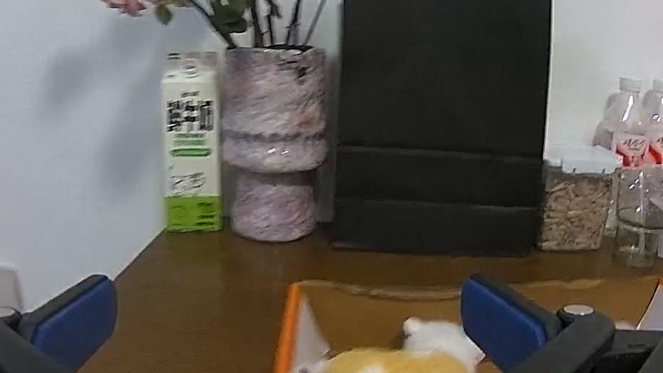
Input: If you pull the seed jar toward the centre of the photo, on which side of it are you, right or left?
Output: left
Input: Pushing the seed jar rightward: does that bring it nearer the image centre?
Output: no
